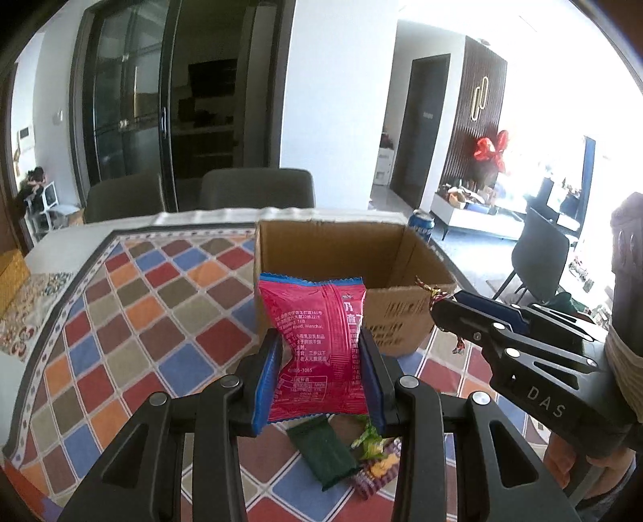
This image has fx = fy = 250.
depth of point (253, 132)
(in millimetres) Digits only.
1346
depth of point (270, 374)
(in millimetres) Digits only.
87
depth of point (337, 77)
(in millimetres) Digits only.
1048
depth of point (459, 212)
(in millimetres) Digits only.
2078
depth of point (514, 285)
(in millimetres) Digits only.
1797
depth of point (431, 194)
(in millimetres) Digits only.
2507
